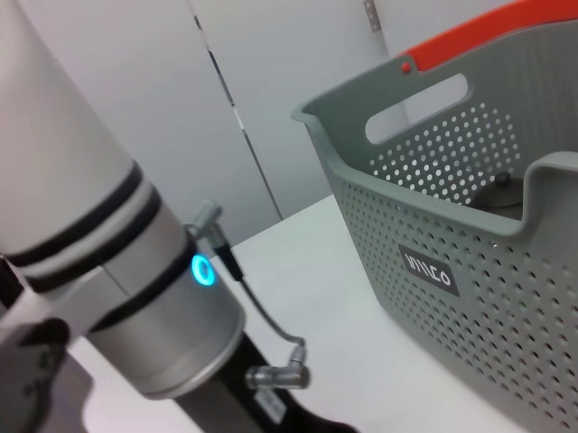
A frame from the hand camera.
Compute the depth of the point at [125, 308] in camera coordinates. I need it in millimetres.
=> Approximately 231 mm.
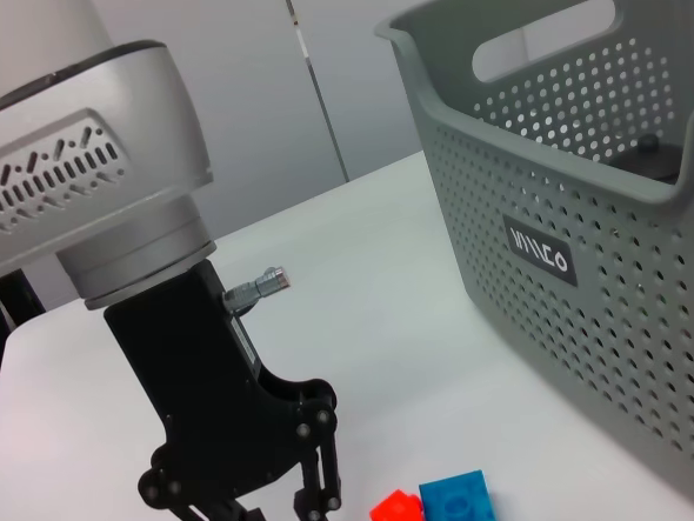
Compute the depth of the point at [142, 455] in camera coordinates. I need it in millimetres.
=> Approximately 449 mm.
